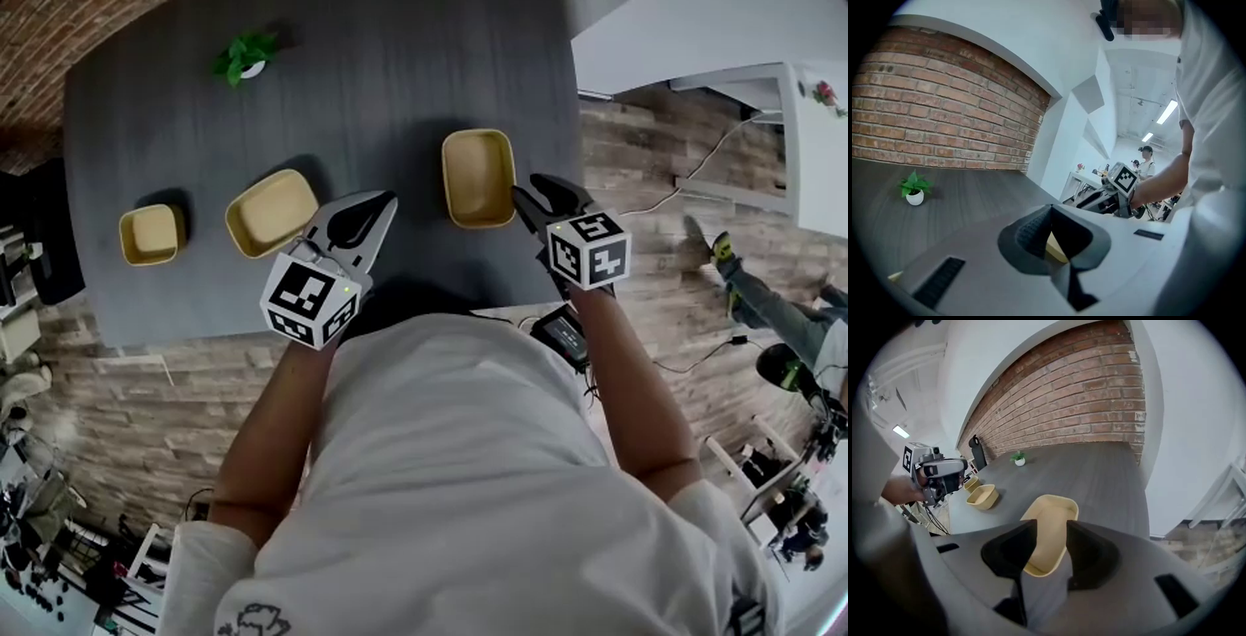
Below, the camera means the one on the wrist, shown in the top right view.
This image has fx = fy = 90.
The camera's distance to the spot at pixel [1080, 195] comes out to two thousand two hundred fifty-six millimetres.
The spot at pixel [1074, 138] appears at a camera distance of eight hundred thirty-one millimetres.
Of the spot at pixel [1120, 154] and the spot at pixel [991, 211], the more remote from the camera is the spot at pixel [1120, 154].
The camera depth at the spot at pixel [1051, 143] is six hundred seventy-one millimetres.
The spot at pixel [1047, 174] sits seven hundred thirteen millimetres from the camera.
Seen from the camera, the spot at pixel [1097, 150] lies at a depth of two thousand three hundred ninety-two millimetres.
